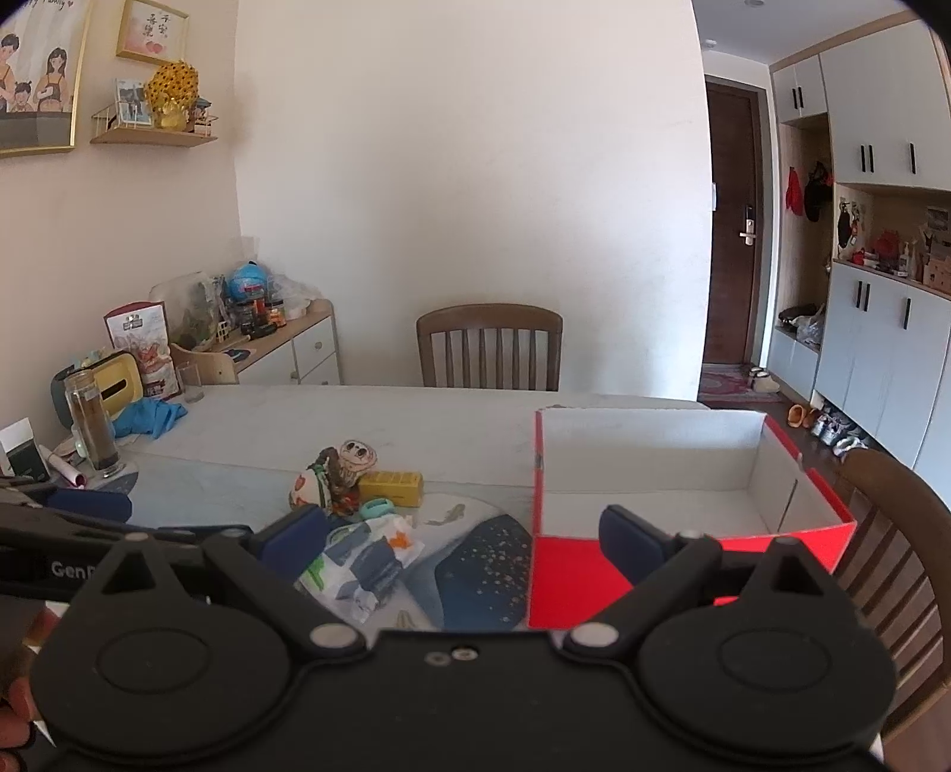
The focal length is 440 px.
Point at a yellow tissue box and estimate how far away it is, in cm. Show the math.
Pixel: (397, 486)
Endpoints: (358, 488), (422, 489)
Size in the image = sqrt((422 - 358)**2 + (489 - 488)**2) = 64 px
True size ~ 7.7 cm
Distance = focal length * true size / size in the image = 440 * 7.7 / 64 = 52.9 cm
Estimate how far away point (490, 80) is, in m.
1.124
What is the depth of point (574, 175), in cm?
122.6
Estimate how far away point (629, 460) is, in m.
0.489
